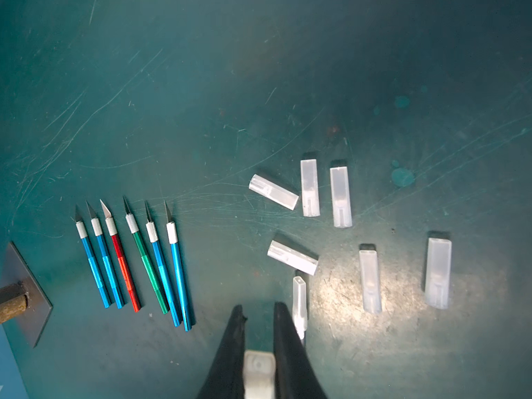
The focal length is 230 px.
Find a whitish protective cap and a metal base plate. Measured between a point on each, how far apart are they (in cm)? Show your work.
Whitish protective cap: at (262, 186), depth ≈ 19.1 cm
Metal base plate: at (33, 319), depth ≈ 42.8 cm
Gap in the image plane ≈ 47.0 cm
Depth gap = 42.8 - 19.1 = 23.7 cm
Straight-line distance = √(gap in the image plane² + depth gap²) = √(47.0² + 23.7²) = 52.6 cm
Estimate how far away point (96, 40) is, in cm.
25.2
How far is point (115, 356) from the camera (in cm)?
33.5
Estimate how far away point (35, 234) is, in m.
0.376
